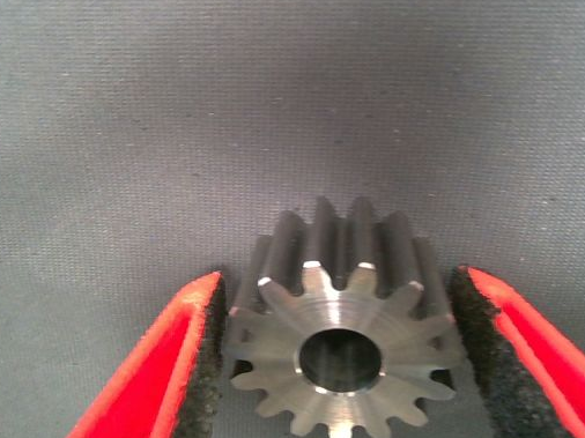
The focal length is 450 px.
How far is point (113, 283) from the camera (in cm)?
10.7
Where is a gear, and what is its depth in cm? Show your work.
Location: (337, 283)
Edge pixels: (234, 357), (443, 291)
Size in pixels = sqrt((443 - 234)^2 + (357 - 291)^2) = 219 px
Real size: about 3.9 cm
Distance = focal length * real size / size in pixels = 450 * 3.9 / 219 = 8.0 cm
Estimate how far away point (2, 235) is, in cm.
10.4
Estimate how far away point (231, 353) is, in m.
0.079
